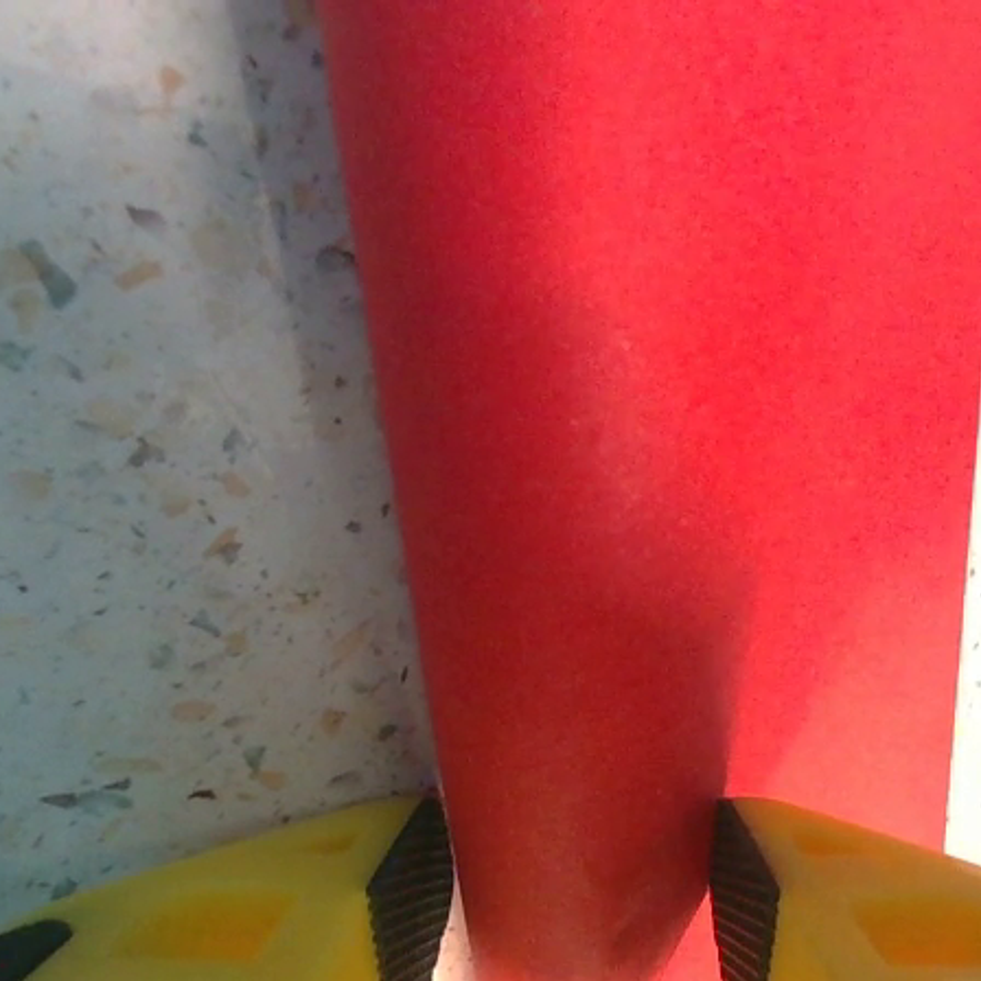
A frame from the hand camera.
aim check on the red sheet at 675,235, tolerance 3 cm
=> No
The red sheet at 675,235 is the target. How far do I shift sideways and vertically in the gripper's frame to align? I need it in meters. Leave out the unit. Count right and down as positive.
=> (0.008, -0.062)
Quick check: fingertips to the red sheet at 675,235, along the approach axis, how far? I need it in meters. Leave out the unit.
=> 0.009
